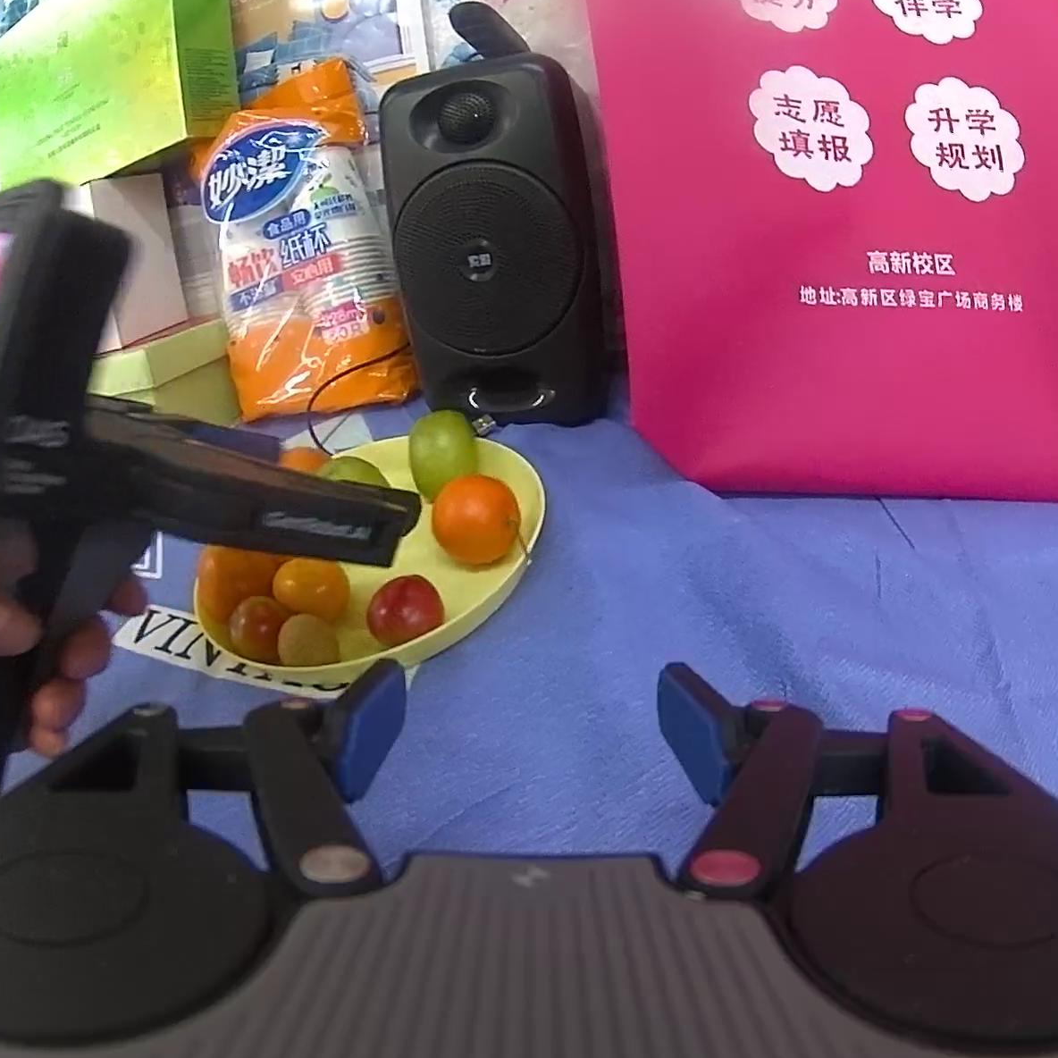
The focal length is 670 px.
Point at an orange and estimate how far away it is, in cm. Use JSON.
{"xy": [474, 513], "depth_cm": 28.6}
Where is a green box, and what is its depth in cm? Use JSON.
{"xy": [121, 69], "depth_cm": 37.4}
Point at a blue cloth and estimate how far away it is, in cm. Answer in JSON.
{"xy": [1001, 617], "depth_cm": 22.6}
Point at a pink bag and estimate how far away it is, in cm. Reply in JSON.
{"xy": [881, 282], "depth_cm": 28.8}
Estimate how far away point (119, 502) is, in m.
0.135
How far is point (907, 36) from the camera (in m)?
0.254
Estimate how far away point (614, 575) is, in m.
0.290
